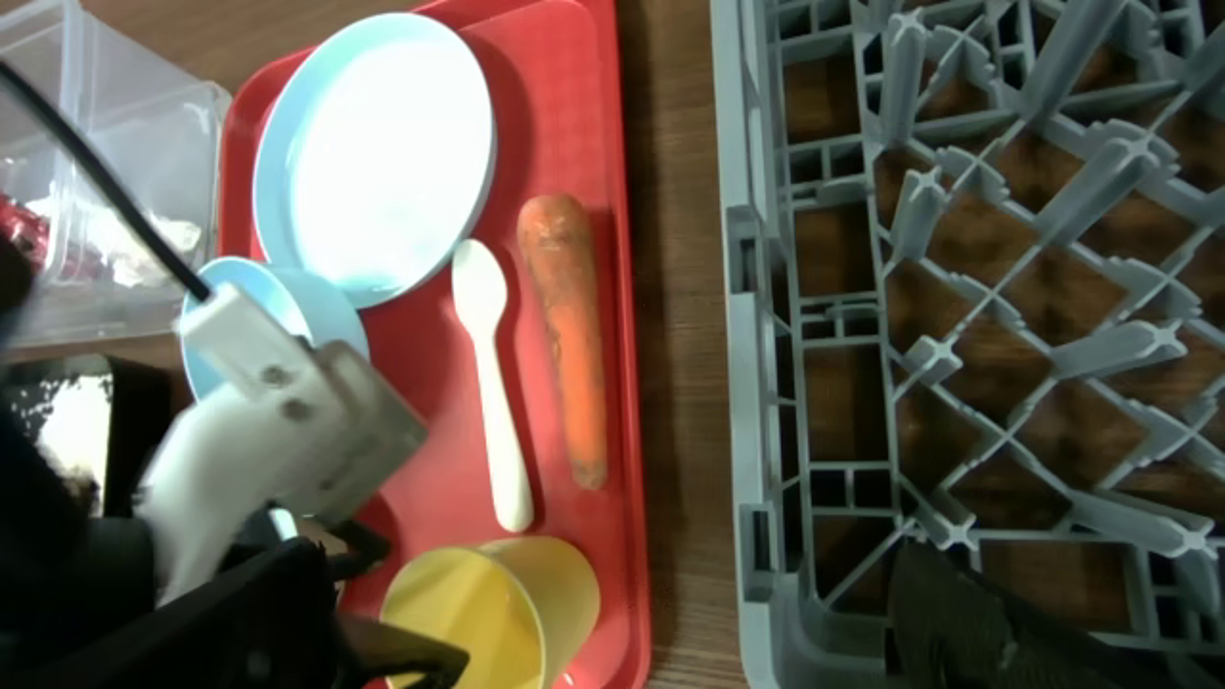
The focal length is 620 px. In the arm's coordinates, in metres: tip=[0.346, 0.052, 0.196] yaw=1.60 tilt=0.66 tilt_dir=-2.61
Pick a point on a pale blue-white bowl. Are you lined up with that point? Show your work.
Pale blue-white bowl: pixel (309, 305)
Going straight down, the gripper lands at: (725, 502)
Offset right in the image ~ -0.221 m
Offset up in the image ~ 0.085 m
Image right, in the arm's axes = (cos(yaw), sin(yaw)) = (cos(1.60), sin(1.60)) = (-0.029, 1.000)
Image up, in the arm's axes = (-sin(yaw), cos(yaw)) = (-1.000, -0.029)
Move = offset right * image right + offset up * image up = -0.221 * (-0.029, 1.000) + 0.085 * (-1.000, -0.029) = (-0.079, -0.223) m
Target = tip + move = (0.346, 0.052) + (-0.079, -0.223) = (0.267, -0.171) m
Distance to move = sqrt((-0.079)**2 + (-0.223)**2) = 0.237 m
Lined up (within 0.02 m)? 0.237 >= 0.02, so no
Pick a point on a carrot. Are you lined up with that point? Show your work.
Carrot: pixel (556, 222)
Going straight down, the gripper lands at: (725, 502)
Offset right in the image ~ -0.090 m
Offset up in the image ~ 0.121 m
Image right, in the arm's axes = (cos(yaw), sin(yaw)) = (cos(1.60), sin(1.60)) = (-0.029, 1.000)
Image up, in the arm's axes = (-sin(yaw), cos(yaw)) = (-1.000, -0.029)
Move = offset right * image right + offset up * image up = -0.090 * (-0.029, 1.000) + 0.121 * (-1.000, -0.029) = (-0.118, -0.094) m
Target = tip + move = (0.346, 0.052) + (-0.118, -0.094) = (0.228, -0.042) m
Distance to move = sqrt((-0.118)**2 + (-0.094)**2) = 0.151 m
Lined up (within 0.02 m)? 0.151 >= 0.02, so no
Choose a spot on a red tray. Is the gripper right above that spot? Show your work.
Red tray: pixel (542, 41)
Going straight down, the gripper lands at: (725, 502)
Offset right in the image ~ -0.116 m
Offset up in the image ~ 0.243 m
Image right, in the arm's axes = (cos(yaw), sin(yaw)) = (cos(1.60), sin(1.60)) = (-0.029, 1.000)
Image up, in the arm's axes = (-sin(yaw), cos(yaw)) = (-1.000, -0.029)
Move = offset right * image right + offset up * image up = -0.116 * (-0.029, 1.000) + 0.243 * (-1.000, -0.029) = (-0.240, -0.123) m
Target = tip + move = (0.346, 0.052) + (-0.240, -0.123) = (0.106, -0.071) m
Distance to move = sqrt((-0.240)**2 + (-0.123)**2) = 0.270 m
Lined up (within 0.02 m)? 0.270 >= 0.02, so no
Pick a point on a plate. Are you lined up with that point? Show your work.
Plate: pixel (376, 154)
Going straight down, the gripper lands at: (725, 502)
Offset right in the image ~ -0.232 m
Offset up in the image ~ 0.195 m
Image right, in the arm's axes = (cos(yaw), sin(yaw)) = (cos(1.60), sin(1.60)) = (-0.029, 1.000)
Image up, in the arm's axes = (-sin(yaw), cos(yaw)) = (-1.000, -0.029)
Move = offset right * image right + offset up * image up = -0.232 * (-0.029, 1.000) + 0.195 * (-1.000, -0.029) = (-0.188, -0.238) m
Target = tip + move = (0.346, 0.052) + (-0.188, -0.238) = (0.158, -0.186) m
Distance to move = sqrt((-0.188)**2 + (-0.238)**2) = 0.303 m
Lined up (within 0.02 m)? 0.303 >= 0.02, so no
